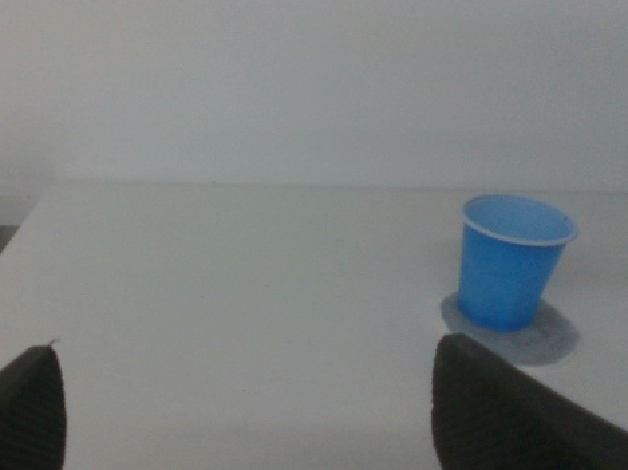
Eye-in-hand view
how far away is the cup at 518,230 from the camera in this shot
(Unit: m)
That's 0.413 m.

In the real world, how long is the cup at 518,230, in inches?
3.6 in or so.

